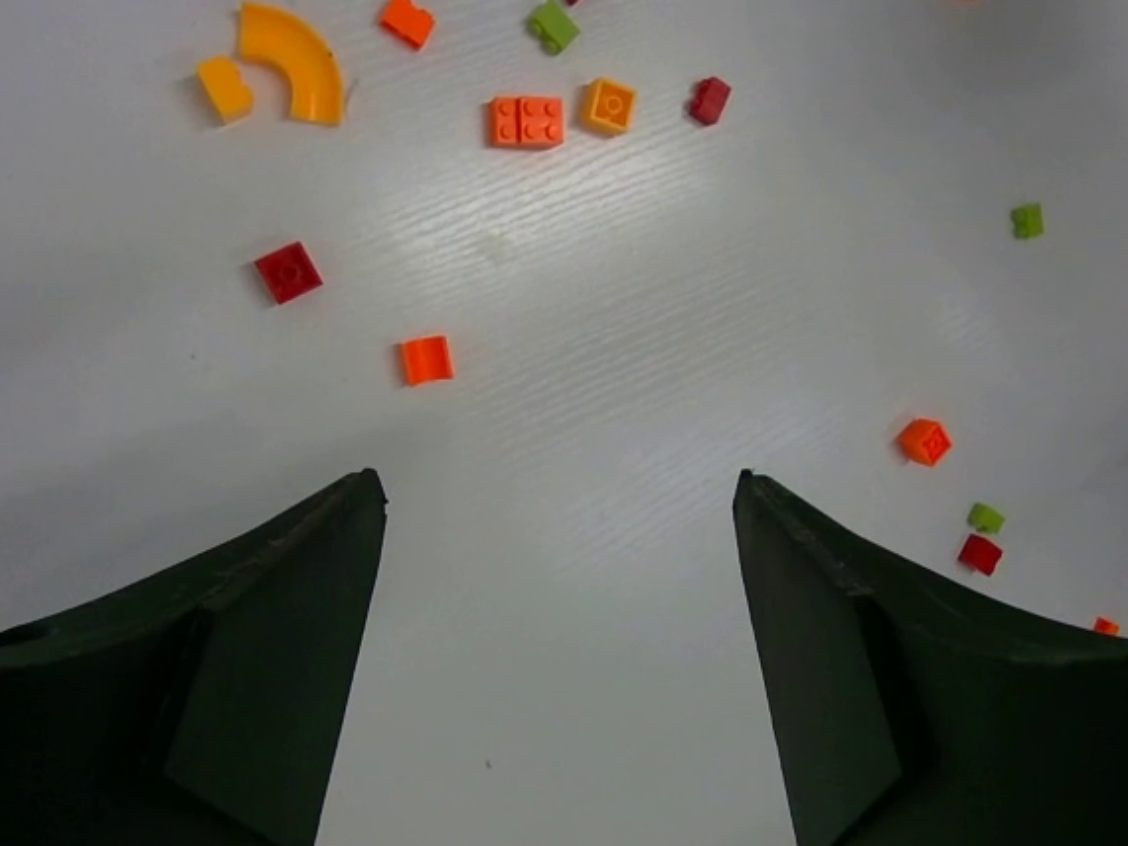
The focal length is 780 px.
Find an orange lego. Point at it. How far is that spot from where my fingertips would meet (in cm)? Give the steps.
Where the fingertips would meet: at (555, 492), depth: about 14.9 cm
Orange lego: at (409, 20), depth: about 25.9 cm
Forward = object depth - fingertip depth = 25.9 - 14.9 = 11.0 cm
Right of the fingertips: about -5.4 cm
Down from the fingertips: about -14.5 cm
Total distance = sqrt(forward^2 + right^2 + down^2) = sqrt(11.0^2 + (-5.4)^2 + (-14.5)^2) = 19.0 cm
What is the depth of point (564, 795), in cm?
32.9
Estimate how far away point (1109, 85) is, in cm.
39.8
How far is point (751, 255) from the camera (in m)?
0.329
